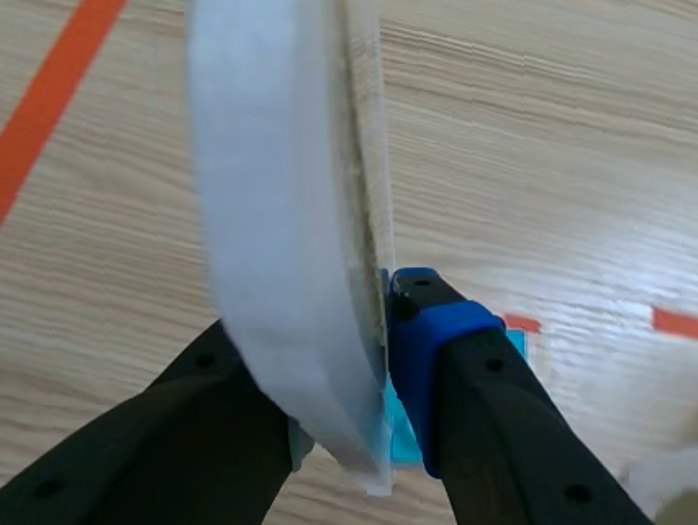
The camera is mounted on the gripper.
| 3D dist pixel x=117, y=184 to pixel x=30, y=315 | 6.2 centimetres |
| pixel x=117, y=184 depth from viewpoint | 27.8 centimetres |
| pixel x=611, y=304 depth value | 25.3 centimetres |
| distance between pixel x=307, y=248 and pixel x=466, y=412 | 3.9 centimetres |
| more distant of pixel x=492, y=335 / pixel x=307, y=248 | pixel x=492, y=335 |
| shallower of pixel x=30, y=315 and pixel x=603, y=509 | pixel x=603, y=509 |
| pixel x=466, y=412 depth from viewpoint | 8.5 centimetres |
